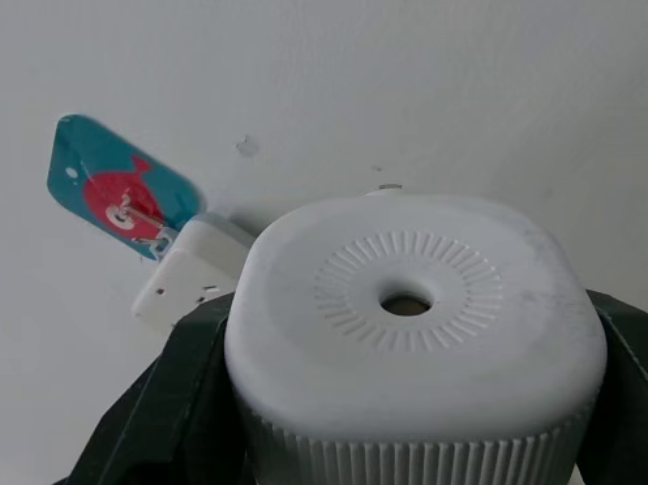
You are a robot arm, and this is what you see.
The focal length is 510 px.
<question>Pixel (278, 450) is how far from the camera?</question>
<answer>67 mm</answer>
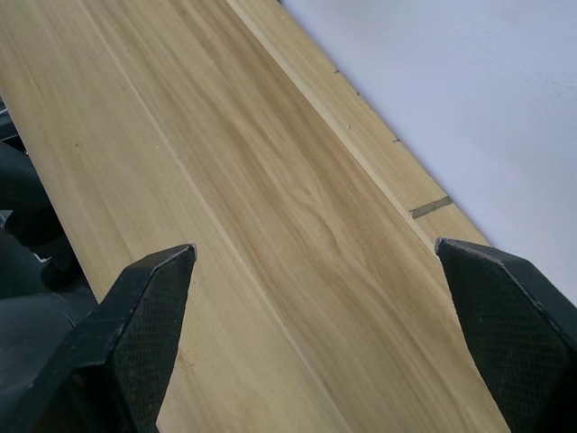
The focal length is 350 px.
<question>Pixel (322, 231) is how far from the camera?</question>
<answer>251 mm</answer>
